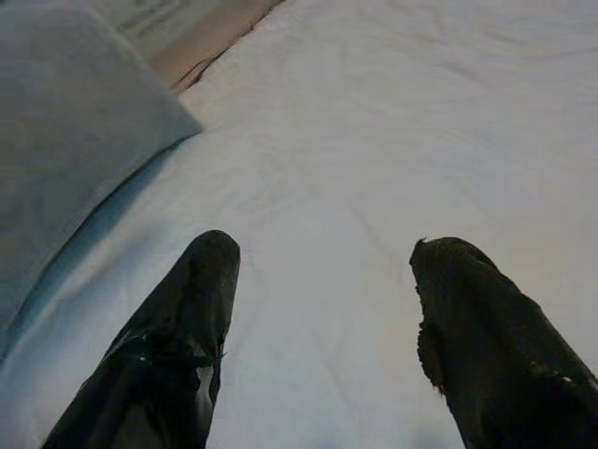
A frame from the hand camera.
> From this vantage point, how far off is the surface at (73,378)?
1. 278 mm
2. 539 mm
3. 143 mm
1
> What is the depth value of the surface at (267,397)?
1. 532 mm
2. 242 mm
2
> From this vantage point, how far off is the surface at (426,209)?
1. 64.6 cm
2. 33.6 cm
2
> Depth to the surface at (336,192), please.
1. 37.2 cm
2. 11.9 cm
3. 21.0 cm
1
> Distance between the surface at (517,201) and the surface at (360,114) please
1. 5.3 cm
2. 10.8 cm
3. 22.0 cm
3
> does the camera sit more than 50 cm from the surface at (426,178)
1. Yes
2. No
2
